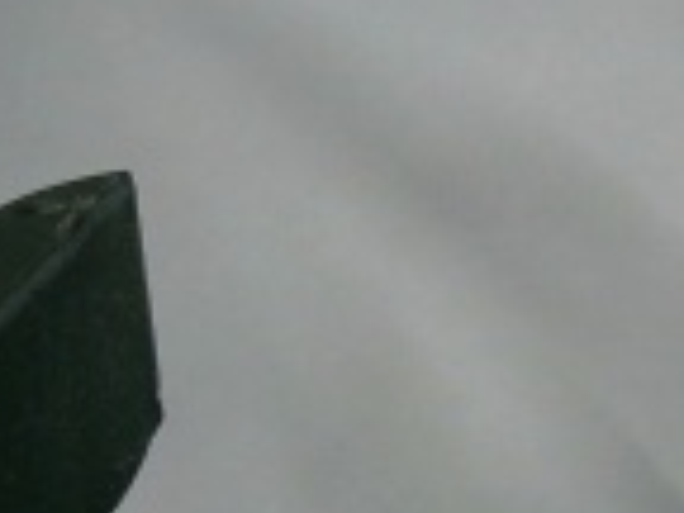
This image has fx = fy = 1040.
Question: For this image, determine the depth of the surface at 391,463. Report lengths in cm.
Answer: 14.2 cm

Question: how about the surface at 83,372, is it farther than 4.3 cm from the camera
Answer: yes

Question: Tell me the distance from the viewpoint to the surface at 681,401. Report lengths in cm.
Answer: 14.3 cm

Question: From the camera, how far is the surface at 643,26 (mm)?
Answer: 204 mm

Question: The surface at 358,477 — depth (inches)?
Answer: 5.5 in

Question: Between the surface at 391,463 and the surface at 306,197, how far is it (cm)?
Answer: 5.4 cm

